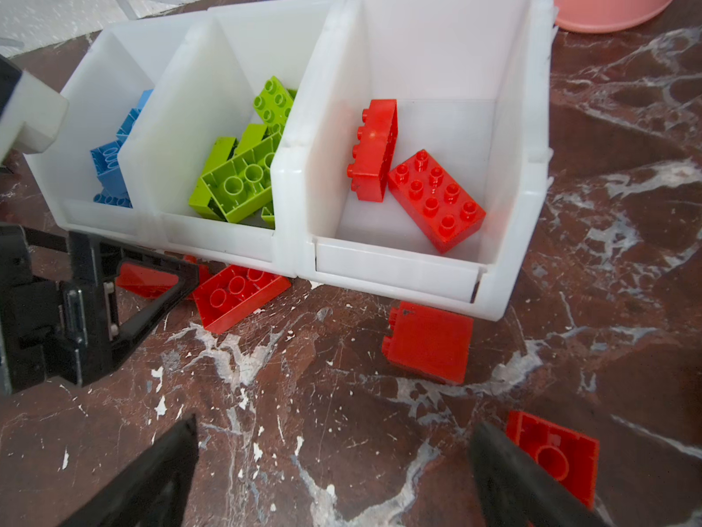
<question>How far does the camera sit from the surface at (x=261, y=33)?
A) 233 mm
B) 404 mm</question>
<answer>A</answer>
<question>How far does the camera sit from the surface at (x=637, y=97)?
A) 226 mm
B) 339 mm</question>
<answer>A</answer>
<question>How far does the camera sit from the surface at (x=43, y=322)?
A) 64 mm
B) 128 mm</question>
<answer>B</answer>
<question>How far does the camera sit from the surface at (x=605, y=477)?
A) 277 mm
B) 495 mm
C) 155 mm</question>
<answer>C</answer>
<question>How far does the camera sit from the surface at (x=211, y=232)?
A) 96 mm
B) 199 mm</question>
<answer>B</answer>
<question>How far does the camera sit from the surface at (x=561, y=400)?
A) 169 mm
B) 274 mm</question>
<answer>A</answer>
